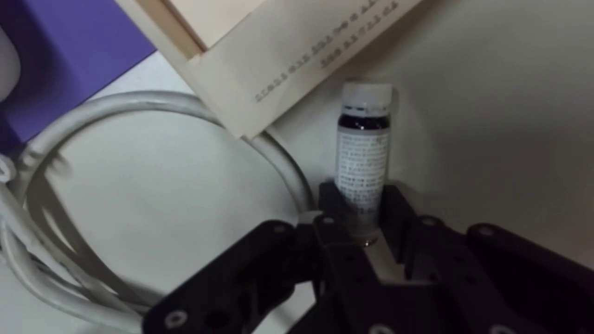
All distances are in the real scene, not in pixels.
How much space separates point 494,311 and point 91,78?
0.173 metres

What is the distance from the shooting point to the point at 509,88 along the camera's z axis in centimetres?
16.8

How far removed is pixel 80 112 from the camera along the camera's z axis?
153 mm

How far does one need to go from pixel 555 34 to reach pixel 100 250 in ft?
0.828

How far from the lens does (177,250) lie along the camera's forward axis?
187mm

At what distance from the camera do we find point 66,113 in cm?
15.4

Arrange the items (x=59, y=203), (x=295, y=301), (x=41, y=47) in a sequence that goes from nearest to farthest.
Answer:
(x=41, y=47)
(x=59, y=203)
(x=295, y=301)

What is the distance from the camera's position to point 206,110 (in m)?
0.156

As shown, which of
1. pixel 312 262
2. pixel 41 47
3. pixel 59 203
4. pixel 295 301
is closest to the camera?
pixel 312 262

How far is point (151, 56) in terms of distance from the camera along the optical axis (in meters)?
0.152

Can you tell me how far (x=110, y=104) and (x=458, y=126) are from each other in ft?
0.549

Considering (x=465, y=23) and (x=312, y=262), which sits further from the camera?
(x=465, y=23)

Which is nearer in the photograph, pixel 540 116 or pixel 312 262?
pixel 312 262

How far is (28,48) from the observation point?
0.147 meters

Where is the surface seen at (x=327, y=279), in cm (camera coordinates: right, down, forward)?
(0.8, 3.3, 10.1)

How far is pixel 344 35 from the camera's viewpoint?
125mm

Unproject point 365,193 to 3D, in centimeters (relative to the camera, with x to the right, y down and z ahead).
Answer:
(3.0, 1.1, 15.5)

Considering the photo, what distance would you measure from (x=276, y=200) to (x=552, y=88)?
149 mm

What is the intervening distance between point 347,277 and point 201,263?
0.125m

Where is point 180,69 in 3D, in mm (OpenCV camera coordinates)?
(-44, -37, 128)

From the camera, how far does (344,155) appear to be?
15.3cm

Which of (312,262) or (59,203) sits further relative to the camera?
(59,203)

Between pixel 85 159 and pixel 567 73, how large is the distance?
0.240m
